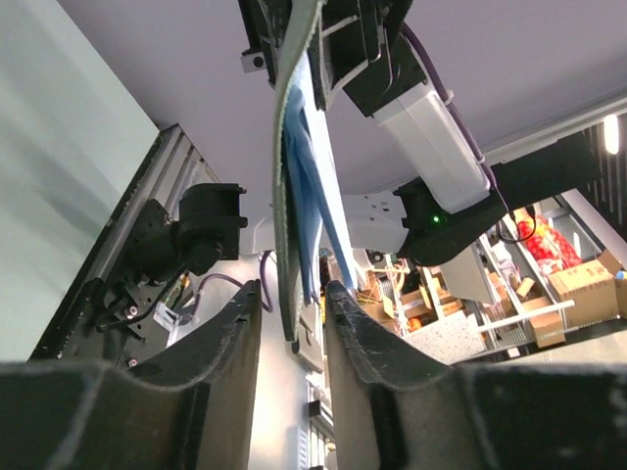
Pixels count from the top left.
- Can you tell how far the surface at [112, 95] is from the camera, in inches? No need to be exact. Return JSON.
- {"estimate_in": 23}
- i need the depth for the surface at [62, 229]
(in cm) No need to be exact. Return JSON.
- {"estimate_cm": 43}
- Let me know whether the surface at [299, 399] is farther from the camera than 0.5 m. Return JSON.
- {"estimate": true}
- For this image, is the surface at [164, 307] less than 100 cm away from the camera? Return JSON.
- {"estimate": true}
